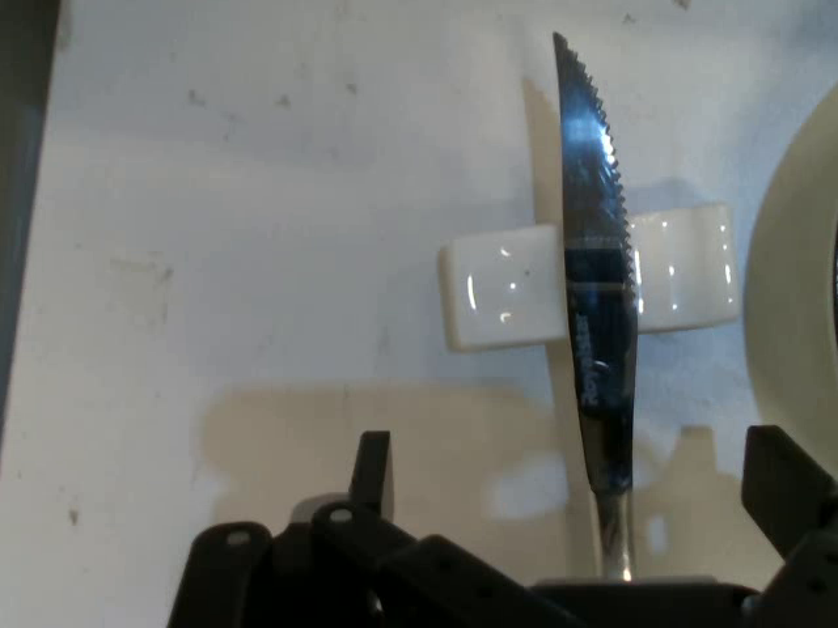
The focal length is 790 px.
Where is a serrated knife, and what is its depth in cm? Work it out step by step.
Location: (596, 329)
Opposite edges: (566, 307), (636, 303)
Size in pixels = √((636 - 566)² + (307 - 303)²) = 70 px
Actual size ≈ 1.7 cm
Distance = focal length × actual size / size in pixels = 790 × 1.7 / 70 = 19.2 cm
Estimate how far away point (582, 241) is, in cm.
20.1
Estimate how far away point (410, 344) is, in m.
0.230
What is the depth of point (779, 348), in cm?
21.9
